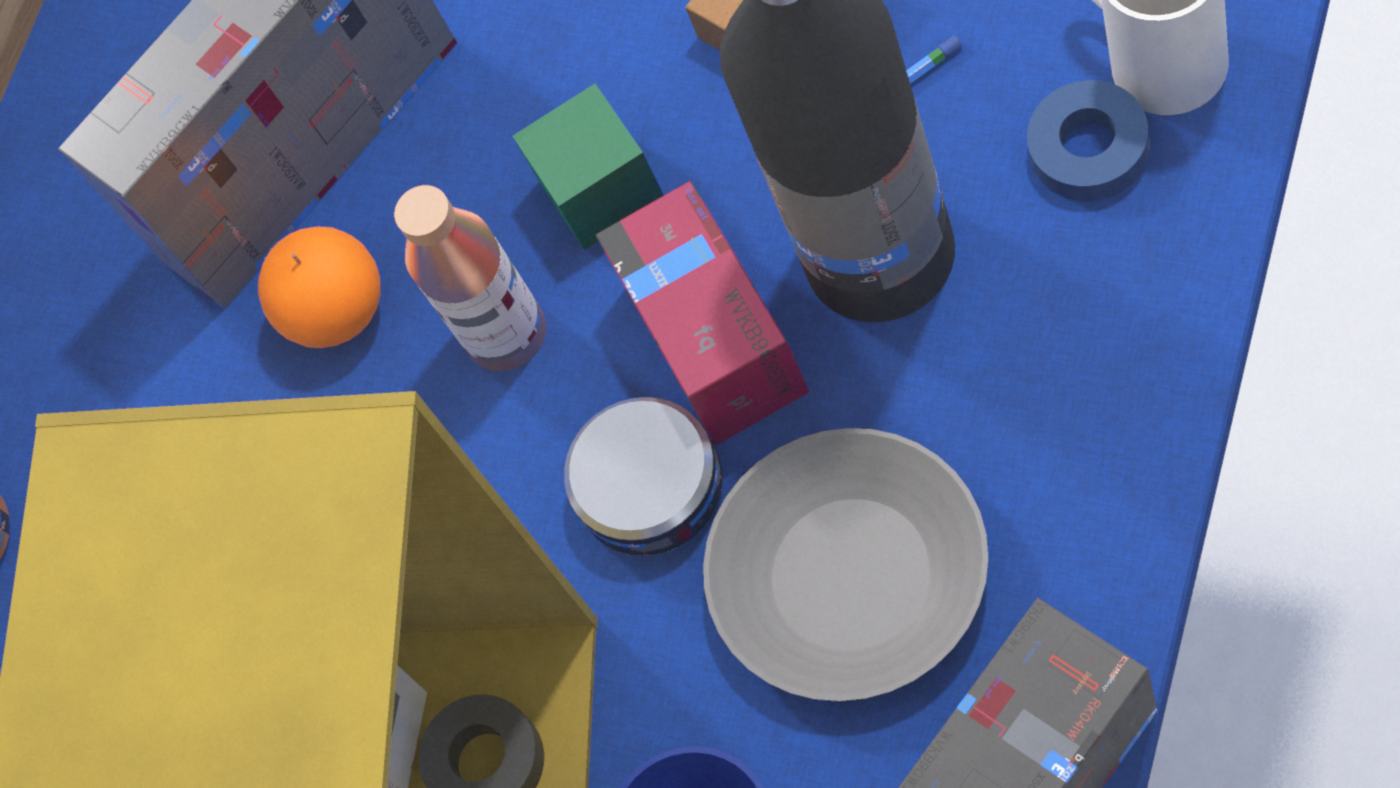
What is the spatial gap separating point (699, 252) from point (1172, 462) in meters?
0.283

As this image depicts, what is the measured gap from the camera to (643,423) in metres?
1.433

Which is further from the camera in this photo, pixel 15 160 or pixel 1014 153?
pixel 15 160

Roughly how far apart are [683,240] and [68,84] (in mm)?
472

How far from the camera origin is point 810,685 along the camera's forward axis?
136.6 cm

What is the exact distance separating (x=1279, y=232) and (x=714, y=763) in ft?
4.250

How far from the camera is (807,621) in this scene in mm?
1398

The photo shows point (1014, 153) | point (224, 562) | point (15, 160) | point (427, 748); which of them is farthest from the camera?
point (15, 160)

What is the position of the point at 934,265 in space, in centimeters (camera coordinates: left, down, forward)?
(-13.1, -7.2, 143.8)

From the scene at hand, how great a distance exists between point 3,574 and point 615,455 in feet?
1.265

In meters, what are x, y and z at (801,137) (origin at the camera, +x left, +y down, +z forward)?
(-0.050, -0.127, 1.270)

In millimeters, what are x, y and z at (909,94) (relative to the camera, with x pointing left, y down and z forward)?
(-107, -153, 1311)

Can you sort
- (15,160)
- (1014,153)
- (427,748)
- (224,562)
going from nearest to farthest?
(224,562) < (427,748) < (1014,153) < (15,160)

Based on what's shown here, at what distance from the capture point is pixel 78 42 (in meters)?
1.670

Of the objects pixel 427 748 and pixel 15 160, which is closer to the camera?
pixel 427 748

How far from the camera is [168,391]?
5.087 feet

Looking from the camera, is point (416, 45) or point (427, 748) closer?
point (427, 748)

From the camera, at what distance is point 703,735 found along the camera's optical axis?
1390mm

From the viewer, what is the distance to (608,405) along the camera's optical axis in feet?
4.861

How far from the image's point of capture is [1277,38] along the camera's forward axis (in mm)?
1480

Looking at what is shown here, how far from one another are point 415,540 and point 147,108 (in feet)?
1.062

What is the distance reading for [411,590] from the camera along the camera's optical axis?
1.378 m

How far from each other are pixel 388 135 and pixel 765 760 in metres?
0.473
